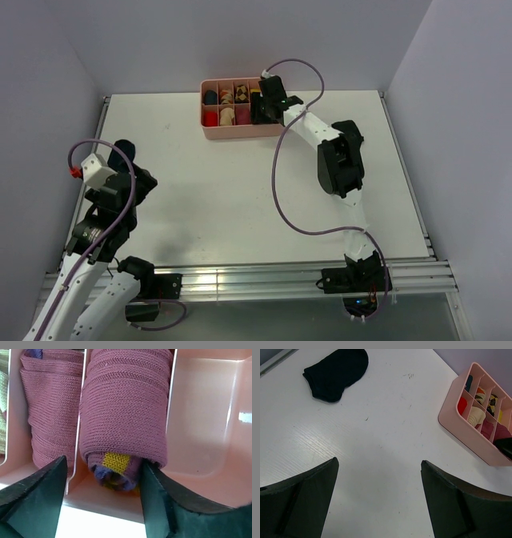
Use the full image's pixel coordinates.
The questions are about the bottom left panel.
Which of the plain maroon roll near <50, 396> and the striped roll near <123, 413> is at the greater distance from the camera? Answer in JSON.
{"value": "plain maroon roll"}
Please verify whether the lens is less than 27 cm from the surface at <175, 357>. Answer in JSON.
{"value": true}
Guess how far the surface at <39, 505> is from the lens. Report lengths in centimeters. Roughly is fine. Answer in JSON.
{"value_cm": 9}
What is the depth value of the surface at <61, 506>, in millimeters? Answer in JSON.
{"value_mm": 133}
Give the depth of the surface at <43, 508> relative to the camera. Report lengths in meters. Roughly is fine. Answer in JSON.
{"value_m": 0.10}
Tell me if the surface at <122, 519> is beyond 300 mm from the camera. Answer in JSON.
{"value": false}
